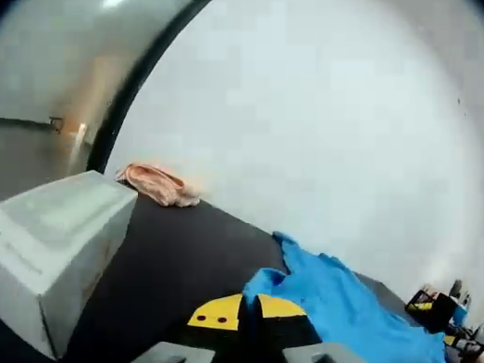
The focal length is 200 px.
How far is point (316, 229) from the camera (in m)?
0.684
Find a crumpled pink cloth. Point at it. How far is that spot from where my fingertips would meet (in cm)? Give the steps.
Where the fingertips would meet: pixel (241, 284), depth ≈ 12.4 cm
Crumpled pink cloth: pixel (158, 183), depth ≈ 37.9 cm
Forward = object depth − fingertip depth = 37.9 − 12.4 = 25.5 cm
Right of the fingertips ≈ -17.9 cm
Down from the fingertips ≈ -10.3 cm
Straight-line distance = √(forward² + right² + down²) = √(25.5² + (-17.9)² + (-10.3)²) = 32.8 cm
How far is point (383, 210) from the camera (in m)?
0.699
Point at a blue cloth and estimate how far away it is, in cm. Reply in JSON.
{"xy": [362, 324], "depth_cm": 25.9}
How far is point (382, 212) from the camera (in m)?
0.701
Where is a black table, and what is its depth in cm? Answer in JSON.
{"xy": [177, 255], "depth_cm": 25.0}
